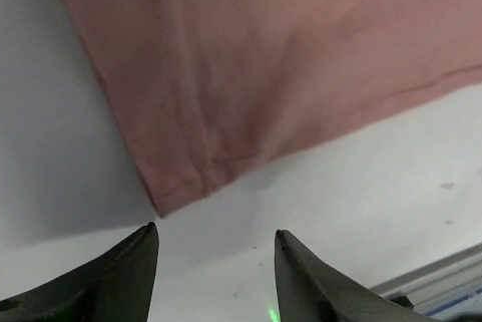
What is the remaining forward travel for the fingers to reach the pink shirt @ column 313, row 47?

around 1.6 inches

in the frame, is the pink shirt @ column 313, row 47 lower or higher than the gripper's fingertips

higher

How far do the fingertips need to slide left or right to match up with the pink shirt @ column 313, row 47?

right: 1.3 inches

